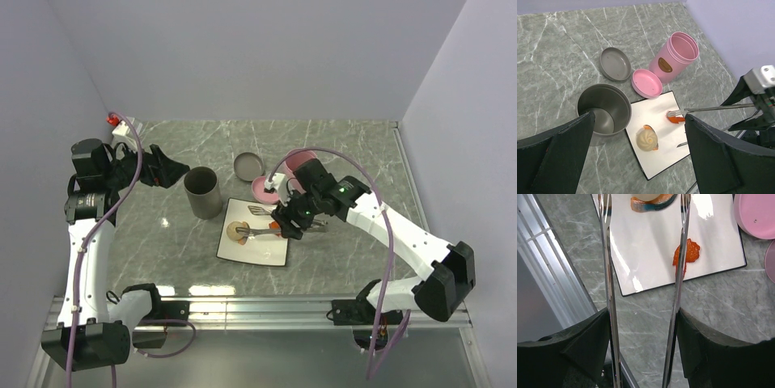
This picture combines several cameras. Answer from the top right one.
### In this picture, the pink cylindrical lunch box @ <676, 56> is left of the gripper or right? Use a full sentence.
Relative to the gripper, the pink cylindrical lunch box @ <676, 56> is on the right.

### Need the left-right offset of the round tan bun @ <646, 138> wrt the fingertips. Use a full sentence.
Relative to the jaws, the side-to-side position of the round tan bun @ <646, 138> is 0.9 centimeters right.

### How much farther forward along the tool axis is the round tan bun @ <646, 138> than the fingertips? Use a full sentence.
Along where the gripper points, the separation between its tips and the round tan bun @ <646, 138> is 10.5 centimeters.

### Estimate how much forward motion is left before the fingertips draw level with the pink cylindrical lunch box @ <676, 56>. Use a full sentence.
The along-axis distance from the fingertips to the pink cylindrical lunch box @ <676, 56> works out to 30.4 centimeters.

